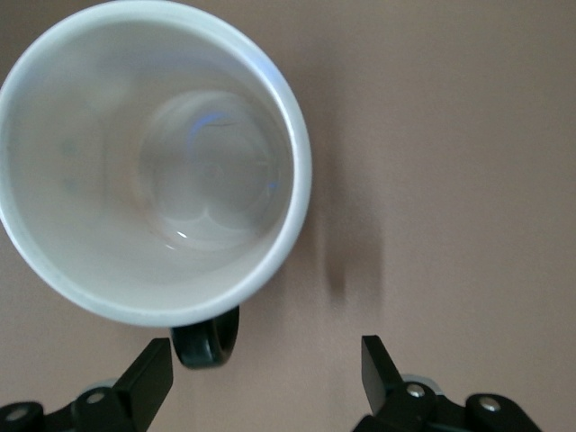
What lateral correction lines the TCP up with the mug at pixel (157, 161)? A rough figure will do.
left: 0.06 metres
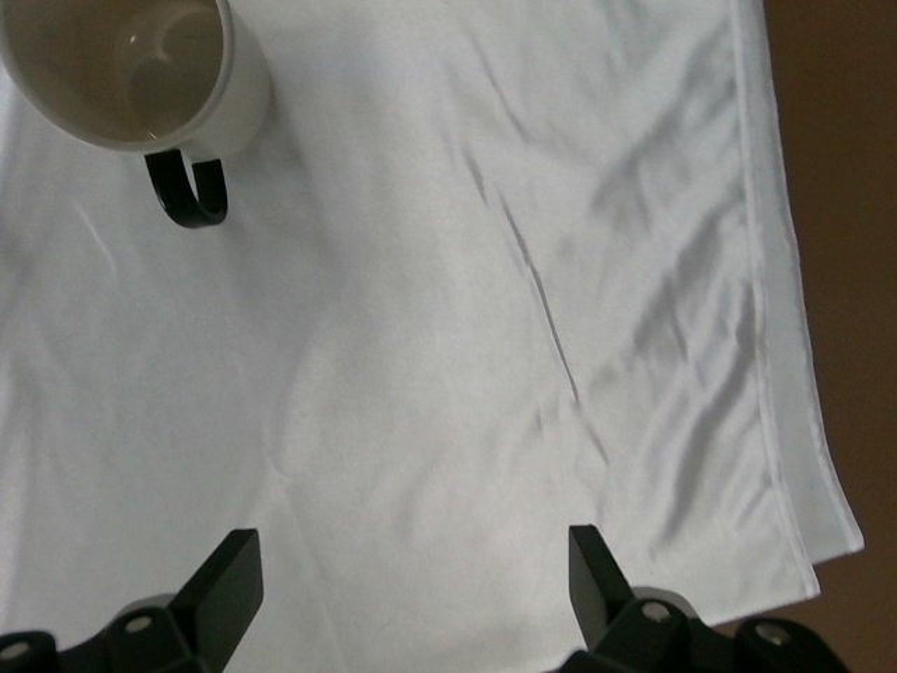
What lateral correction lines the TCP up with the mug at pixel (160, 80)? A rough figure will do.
left: 0.15 metres
